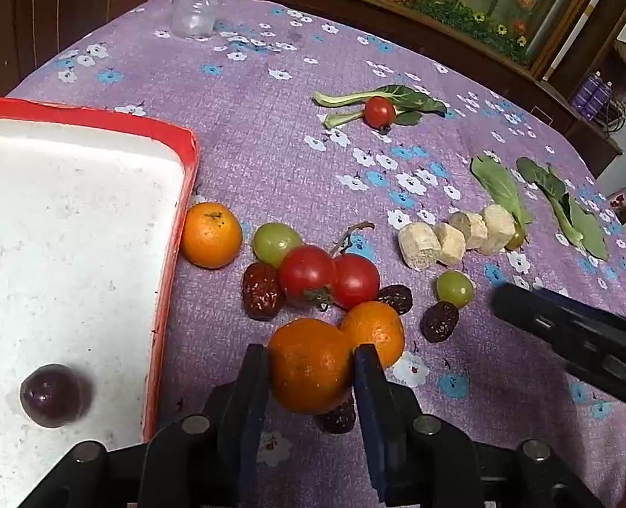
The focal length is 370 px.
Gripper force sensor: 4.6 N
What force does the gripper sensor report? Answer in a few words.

4.6 N

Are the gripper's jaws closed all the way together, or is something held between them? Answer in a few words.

Holding an orange fruit

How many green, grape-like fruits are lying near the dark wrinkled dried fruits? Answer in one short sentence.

There are two green, grape-like fruits.

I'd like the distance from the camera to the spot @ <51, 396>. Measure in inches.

About 4.2 in.

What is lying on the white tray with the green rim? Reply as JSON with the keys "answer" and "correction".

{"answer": "a dark purple round object", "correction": "the tray's rim is red, not green"}

